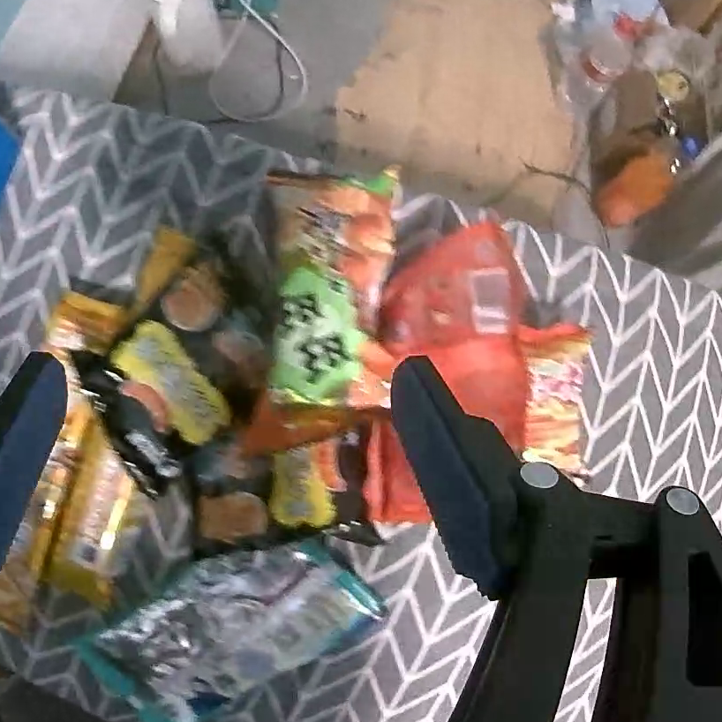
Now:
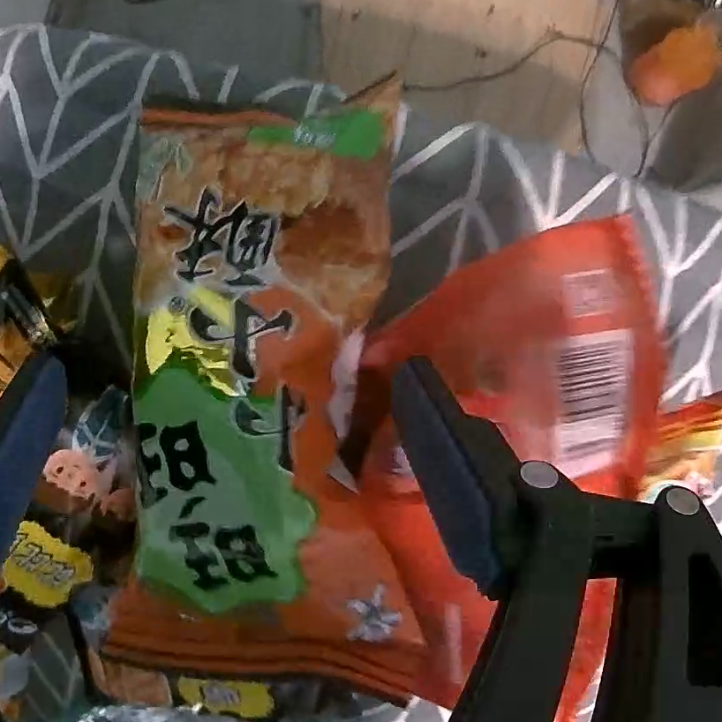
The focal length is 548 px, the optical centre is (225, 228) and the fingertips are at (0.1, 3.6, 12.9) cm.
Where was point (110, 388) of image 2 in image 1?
[250, 308]
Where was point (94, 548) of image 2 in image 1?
[230, 403]
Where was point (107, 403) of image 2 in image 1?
[250, 312]
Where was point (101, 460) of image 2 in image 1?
[245, 341]
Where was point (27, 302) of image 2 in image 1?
[217, 254]
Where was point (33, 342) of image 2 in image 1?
[218, 274]
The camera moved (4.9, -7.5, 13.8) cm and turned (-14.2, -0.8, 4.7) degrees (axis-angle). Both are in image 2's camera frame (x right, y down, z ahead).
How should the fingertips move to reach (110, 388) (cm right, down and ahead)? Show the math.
In image 1: (250, 308)
Lens distortion: small
Without the rotation = (250, 308) rotated by (14.2, 0.8, -4.7) degrees = (258, 169)
Parallax in y = 169 - 388 = -219 px
Pixels from centre = 169 - 228 = -59 px
Depth = (focal length × move down - pixels from centre × move ahead) / parallax = (548 × (-7.5) - (-59) × 13.8) / (-219) = (-4110 - (-814.2)) / (-219) = -3295.8 / (-219) = 15.0 cm
Right of the camera ≈ -3.3 cm
Down from the camera ≈ 4.6 cm
Offset = (right, down, depth) - fingertips = (-3.3, 4.6, 15.0) - (0.1, 3.6, 12.9) = (-3.4, 1.0, 2.1) cm
If I closed now, would that point be between the fingertips? no
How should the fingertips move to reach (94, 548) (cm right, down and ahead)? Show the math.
In image 1: (230, 403)
Lens distortion: too large to triangulate
Depth ≈ 13.5 cm
Right of the camera ≈ -3.8 cm
Down from the camera ≈ 9.2 cm
Offset = (right, down, depth) - fingertips = (-3.8, 9.2, 13.5) - (0.1, 3.6, 12.9) = (-3.9, 5.6, 0.6) cm
If I closed now, would that point be between the fingertips? no
